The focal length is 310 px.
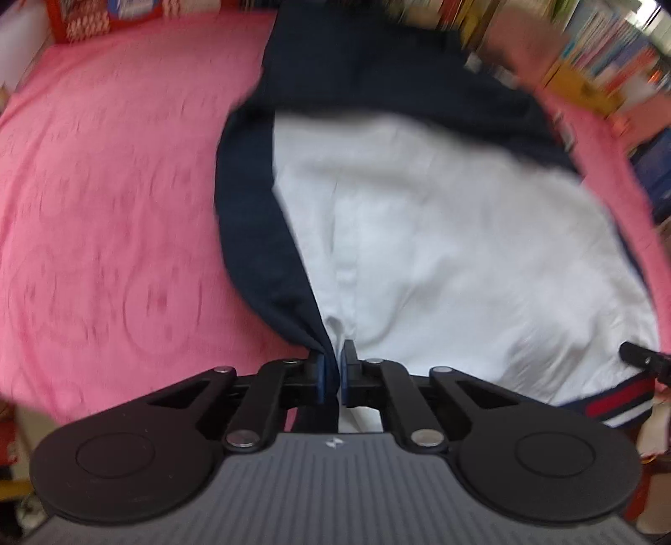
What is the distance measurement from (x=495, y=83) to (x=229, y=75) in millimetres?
370

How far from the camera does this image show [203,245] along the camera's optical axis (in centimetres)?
21.0

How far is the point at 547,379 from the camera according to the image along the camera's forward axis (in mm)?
212

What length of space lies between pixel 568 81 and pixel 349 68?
0.512m

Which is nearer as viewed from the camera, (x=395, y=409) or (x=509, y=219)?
(x=395, y=409)

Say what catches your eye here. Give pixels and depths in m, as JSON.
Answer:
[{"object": "pink bunny-print towel", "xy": [105, 188], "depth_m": 0.207}]

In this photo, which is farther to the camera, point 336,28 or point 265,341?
point 336,28

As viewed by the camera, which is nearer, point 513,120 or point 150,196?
point 150,196

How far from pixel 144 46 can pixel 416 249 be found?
0.482 meters

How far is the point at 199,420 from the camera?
6.4cm

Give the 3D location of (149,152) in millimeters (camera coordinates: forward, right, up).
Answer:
(233, -177, 115)

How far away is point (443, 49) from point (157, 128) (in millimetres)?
450

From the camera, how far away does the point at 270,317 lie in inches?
6.49

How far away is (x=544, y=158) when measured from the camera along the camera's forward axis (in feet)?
1.043

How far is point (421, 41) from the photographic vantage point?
0.397m

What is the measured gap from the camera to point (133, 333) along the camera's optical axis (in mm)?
172

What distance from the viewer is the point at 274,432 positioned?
65mm

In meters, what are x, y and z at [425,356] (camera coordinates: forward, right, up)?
(0.201, 0.057, -0.054)
